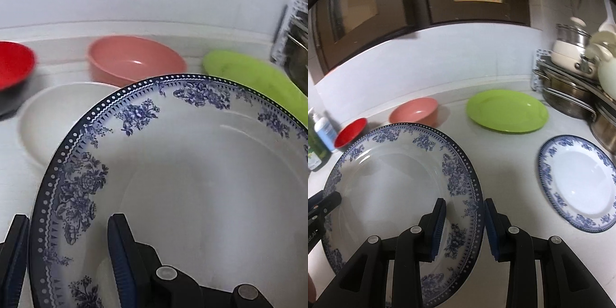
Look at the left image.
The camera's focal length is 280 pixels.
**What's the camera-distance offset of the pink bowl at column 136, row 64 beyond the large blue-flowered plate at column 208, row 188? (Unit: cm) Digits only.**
20.8

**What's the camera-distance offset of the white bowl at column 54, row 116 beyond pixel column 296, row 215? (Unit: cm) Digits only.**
8.0

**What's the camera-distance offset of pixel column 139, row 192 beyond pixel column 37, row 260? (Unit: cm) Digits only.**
4.3

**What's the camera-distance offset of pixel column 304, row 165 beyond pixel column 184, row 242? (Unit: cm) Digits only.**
4.3

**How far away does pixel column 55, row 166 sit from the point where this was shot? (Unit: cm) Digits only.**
11.5

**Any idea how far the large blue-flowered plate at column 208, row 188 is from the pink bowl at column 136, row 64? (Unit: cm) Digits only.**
25.6

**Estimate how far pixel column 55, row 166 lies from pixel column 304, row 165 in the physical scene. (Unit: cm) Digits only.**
16.7

